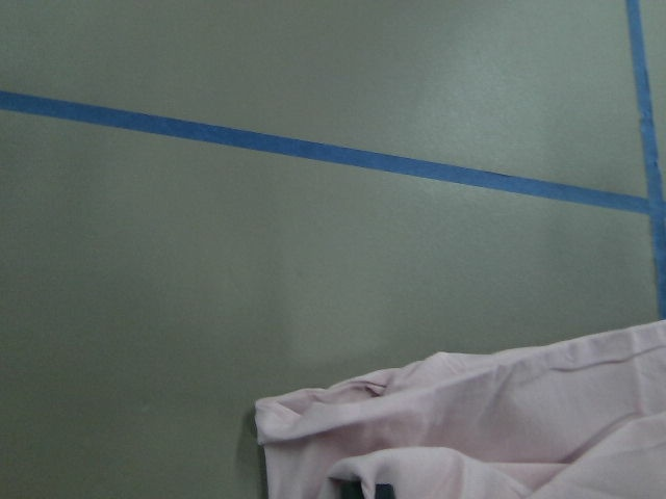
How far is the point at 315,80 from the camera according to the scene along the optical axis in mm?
272

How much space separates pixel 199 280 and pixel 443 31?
0.209 meters

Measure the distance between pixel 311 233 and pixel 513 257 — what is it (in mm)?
110

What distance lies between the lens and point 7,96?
0.803 ft

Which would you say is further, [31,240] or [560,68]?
[560,68]

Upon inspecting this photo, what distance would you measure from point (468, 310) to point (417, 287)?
0.093ft

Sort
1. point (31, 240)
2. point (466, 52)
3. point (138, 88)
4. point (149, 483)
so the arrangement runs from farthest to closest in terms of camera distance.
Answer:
point (466, 52) → point (138, 88) → point (31, 240) → point (149, 483)

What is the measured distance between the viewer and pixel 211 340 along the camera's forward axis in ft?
0.735

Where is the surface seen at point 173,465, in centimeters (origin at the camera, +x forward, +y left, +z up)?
(20.8, 6.9, -9.1)

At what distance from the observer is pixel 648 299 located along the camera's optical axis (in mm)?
266

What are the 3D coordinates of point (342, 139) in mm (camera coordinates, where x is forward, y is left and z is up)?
(266, -5, 62)

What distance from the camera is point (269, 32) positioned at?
0.276 m

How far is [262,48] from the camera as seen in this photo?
27.2 centimetres

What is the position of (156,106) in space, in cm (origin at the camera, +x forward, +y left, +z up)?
(25.3, 9.3, 7.6)

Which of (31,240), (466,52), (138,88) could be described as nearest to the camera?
(31,240)

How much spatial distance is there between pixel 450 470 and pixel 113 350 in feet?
0.507

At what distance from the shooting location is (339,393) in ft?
0.724

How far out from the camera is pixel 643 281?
0.884ft

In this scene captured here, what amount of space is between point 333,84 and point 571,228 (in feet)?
0.514

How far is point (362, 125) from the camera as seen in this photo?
0.884ft

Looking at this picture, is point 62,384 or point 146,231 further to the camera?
point 146,231

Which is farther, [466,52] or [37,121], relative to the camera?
[466,52]

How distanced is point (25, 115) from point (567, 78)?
0.308 meters
